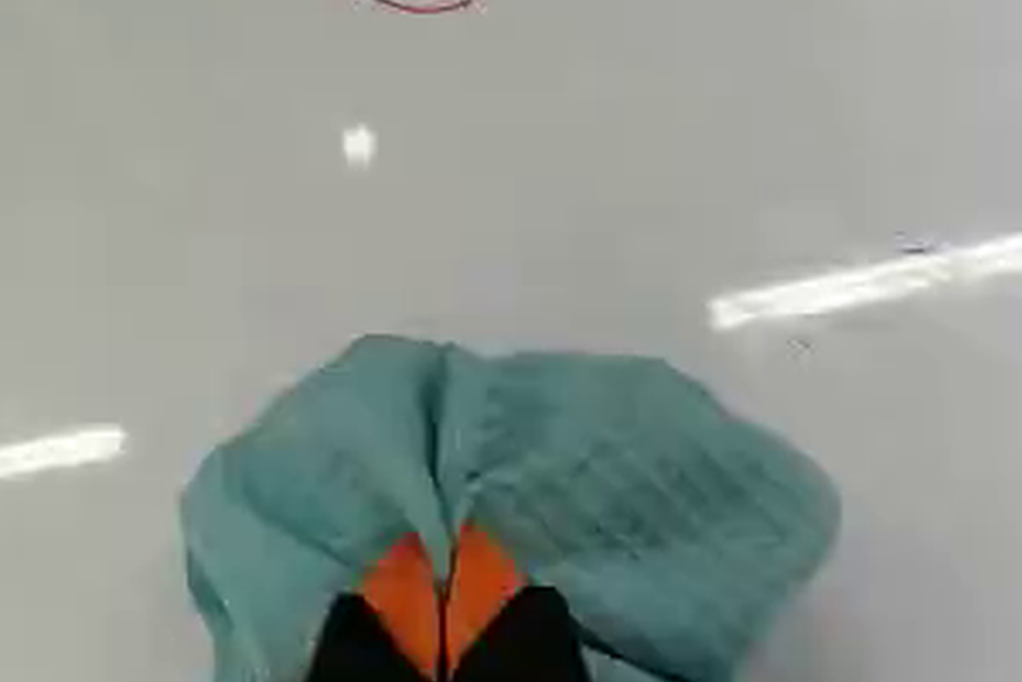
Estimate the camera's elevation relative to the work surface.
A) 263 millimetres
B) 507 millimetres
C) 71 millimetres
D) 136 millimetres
A) 263 millimetres

